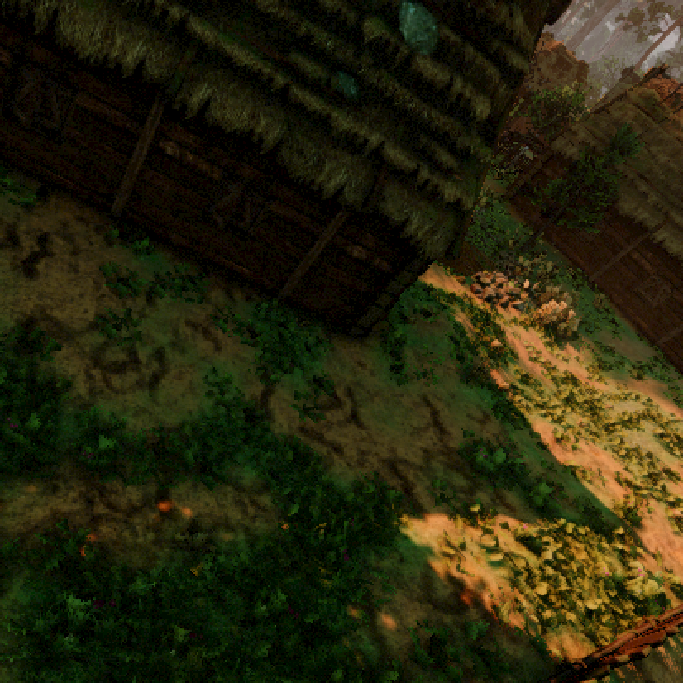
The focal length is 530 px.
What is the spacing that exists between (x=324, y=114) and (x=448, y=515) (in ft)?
24.4

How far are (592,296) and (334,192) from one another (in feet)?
61.7

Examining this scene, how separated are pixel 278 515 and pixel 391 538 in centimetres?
179

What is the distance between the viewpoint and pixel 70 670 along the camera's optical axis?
4.24m

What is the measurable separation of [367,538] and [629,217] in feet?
74.3

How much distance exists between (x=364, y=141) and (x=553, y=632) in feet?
28.5

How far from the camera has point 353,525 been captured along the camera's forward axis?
787 cm

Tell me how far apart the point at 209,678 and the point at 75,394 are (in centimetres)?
452

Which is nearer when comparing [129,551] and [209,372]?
[129,551]

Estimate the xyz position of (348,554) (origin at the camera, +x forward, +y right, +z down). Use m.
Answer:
(7.08, 0.06, 2.84)

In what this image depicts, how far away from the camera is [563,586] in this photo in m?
8.70

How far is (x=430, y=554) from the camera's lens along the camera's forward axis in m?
8.16

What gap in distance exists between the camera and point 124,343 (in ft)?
28.5

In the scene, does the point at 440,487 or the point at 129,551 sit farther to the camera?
the point at 440,487

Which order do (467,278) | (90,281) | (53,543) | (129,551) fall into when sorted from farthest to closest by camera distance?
(467,278) > (90,281) > (129,551) > (53,543)

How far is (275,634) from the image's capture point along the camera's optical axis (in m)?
5.68

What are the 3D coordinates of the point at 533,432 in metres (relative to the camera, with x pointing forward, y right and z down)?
(13.67, 4.72, 2.28)

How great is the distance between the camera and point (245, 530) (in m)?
7.19

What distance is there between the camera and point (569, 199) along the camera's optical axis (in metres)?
23.9

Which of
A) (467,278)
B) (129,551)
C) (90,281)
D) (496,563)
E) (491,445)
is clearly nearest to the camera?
(129,551)

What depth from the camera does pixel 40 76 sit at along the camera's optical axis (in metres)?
8.79

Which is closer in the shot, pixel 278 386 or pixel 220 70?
pixel 220 70

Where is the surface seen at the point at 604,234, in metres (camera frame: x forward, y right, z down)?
(25.50, 11.97, -4.94)
